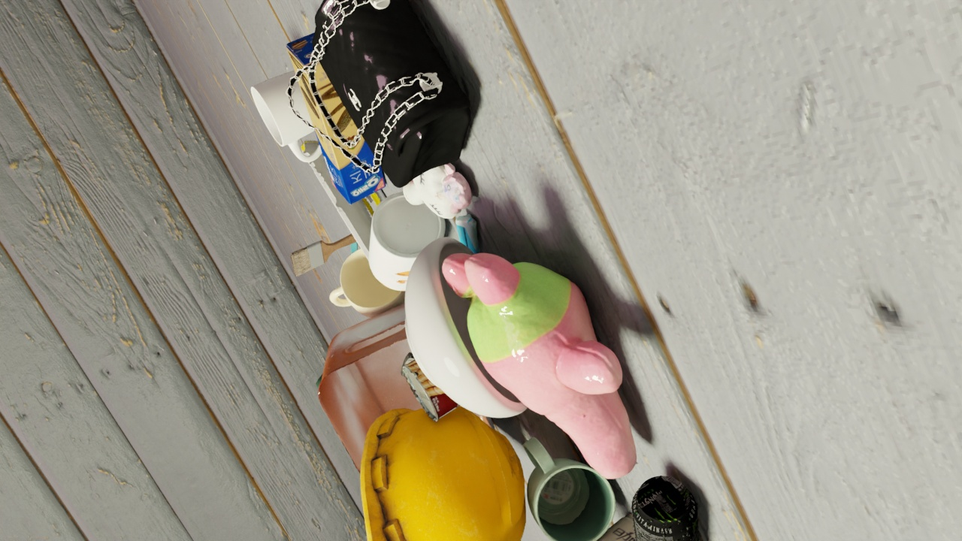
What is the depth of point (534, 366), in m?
0.51
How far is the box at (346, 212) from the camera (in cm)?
94.5
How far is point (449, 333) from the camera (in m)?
0.61
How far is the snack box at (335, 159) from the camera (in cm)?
81.7
